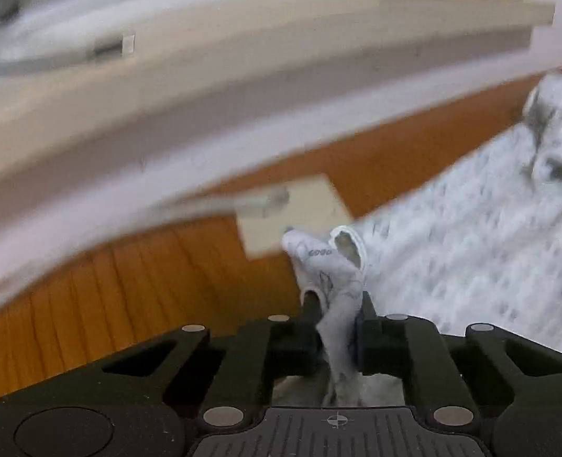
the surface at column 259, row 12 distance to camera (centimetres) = 22.6
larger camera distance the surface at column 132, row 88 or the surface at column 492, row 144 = surface at column 492, row 144
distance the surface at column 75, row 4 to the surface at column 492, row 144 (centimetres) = 34.4
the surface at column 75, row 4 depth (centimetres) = 23.6
